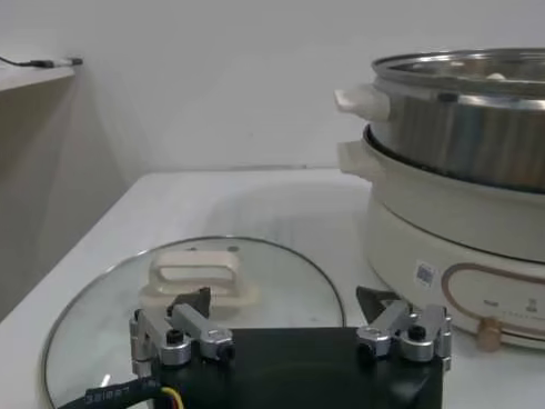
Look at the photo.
Input: Range to the point at (327, 48)?
a: 333 millimeters
b: 648 millimeters
Output: b
Input: Which has the larger depth value, the point at (142, 256) or the point at (236, 130)?
a: the point at (142, 256)
b: the point at (236, 130)
Output: b
Input: How distant is the point at (303, 75) from the point at (427, 281)?
a: 48 millimeters
b: 103 millimeters
c: 465 millimeters
d: 219 millimeters
Output: c
Input: Say which is more distant from the camera: the point at (427, 281) or the point at (510, 20).
a: the point at (510, 20)
b: the point at (427, 281)
Output: a
